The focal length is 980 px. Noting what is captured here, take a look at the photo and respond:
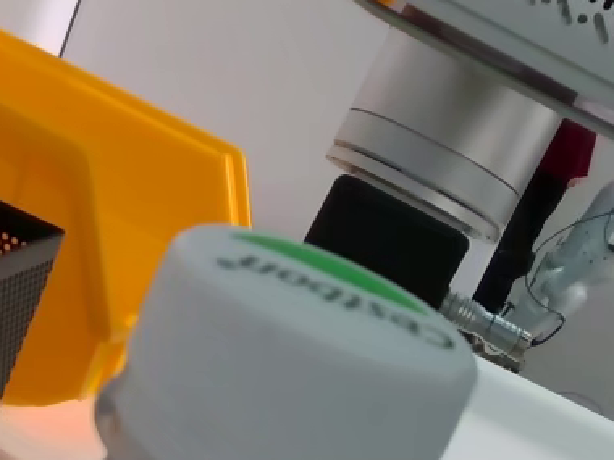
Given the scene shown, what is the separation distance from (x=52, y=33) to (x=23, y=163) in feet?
1.534

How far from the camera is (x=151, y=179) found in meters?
0.494

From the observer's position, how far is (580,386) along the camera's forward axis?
7.851 ft

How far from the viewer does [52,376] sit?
15.00 inches

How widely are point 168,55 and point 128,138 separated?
1.131ft

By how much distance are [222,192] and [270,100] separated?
1.133 feet

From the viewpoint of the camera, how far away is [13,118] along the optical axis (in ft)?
1.222

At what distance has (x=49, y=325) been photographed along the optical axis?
1.232 ft

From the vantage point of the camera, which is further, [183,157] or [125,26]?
[125,26]

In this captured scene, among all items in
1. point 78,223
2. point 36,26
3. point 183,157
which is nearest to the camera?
point 78,223

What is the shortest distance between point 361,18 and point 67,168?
47.1cm

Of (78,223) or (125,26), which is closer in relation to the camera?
(78,223)

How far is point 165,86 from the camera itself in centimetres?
83.1

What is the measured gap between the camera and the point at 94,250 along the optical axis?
36.4 centimetres

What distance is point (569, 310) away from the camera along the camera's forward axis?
188.4 centimetres

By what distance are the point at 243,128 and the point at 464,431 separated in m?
0.345

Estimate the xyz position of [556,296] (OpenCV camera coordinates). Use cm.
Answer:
(48.0, 12.8, 188.0)

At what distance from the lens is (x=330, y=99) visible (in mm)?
810

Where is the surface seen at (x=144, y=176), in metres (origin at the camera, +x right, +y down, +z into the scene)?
(-0.081, -0.026, 0.495)

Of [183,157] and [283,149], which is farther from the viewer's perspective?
[283,149]

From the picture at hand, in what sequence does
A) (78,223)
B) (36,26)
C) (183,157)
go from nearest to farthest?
(78,223) < (183,157) < (36,26)

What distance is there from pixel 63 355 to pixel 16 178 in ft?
0.228

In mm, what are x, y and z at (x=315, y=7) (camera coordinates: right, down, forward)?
(7, -178, 800)
